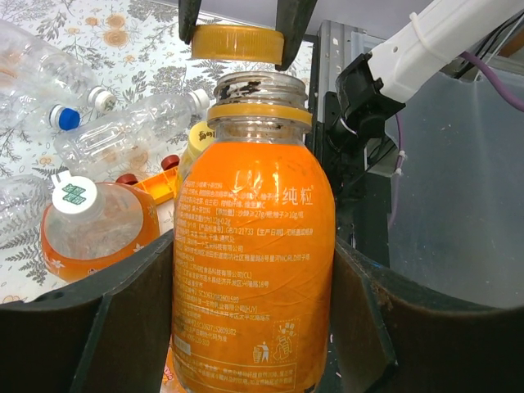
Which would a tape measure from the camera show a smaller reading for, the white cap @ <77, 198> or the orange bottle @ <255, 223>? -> The orange bottle
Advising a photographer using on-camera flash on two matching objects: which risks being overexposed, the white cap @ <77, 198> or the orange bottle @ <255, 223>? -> The orange bottle
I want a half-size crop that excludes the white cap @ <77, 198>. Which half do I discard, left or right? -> Left
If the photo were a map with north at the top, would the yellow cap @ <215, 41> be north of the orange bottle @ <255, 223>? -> Yes
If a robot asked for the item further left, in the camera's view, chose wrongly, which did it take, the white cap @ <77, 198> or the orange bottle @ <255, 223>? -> The orange bottle
